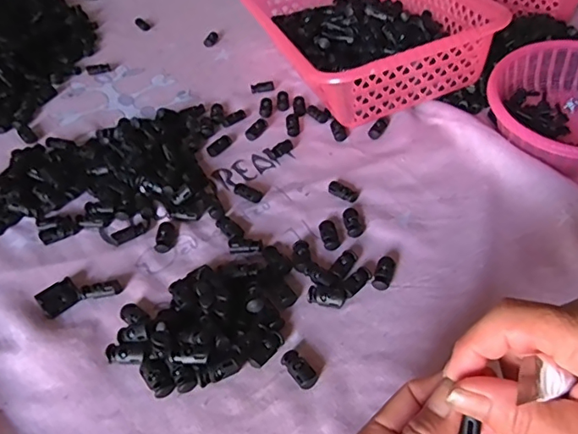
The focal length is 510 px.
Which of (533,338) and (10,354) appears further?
(10,354)

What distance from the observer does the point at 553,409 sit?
20.5 centimetres

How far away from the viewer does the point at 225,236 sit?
0.438 m

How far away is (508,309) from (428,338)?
148 mm

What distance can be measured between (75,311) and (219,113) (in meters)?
0.267

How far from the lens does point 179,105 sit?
602mm

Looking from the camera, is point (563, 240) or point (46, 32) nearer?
point (563, 240)

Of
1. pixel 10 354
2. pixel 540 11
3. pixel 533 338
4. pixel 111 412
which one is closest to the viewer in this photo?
pixel 533 338

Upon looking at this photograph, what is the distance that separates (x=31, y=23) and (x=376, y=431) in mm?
680

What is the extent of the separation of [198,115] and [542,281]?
384 mm

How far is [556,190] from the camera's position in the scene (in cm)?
42.2

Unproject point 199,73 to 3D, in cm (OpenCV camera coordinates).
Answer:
(-10.6, -17.6, 65.3)

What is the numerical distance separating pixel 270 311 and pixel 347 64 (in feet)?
0.923

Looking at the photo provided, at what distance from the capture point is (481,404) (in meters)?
0.212

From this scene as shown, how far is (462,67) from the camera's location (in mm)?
507

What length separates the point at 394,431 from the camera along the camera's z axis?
24.6cm

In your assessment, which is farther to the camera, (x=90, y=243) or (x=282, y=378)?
(x=90, y=243)

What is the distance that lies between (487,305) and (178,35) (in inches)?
22.37

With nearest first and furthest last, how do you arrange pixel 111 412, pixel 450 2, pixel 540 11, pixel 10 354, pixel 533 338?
pixel 533 338
pixel 111 412
pixel 10 354
pixel 450 2
pixel 540 11

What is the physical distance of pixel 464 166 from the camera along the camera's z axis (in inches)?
18.55

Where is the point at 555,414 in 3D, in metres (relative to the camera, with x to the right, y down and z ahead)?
(0.113, 0.083, 0.203)

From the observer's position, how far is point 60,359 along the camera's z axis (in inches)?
14.46

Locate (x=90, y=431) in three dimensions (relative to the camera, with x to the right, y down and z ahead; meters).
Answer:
(-0.122, 0.134, 0.332)
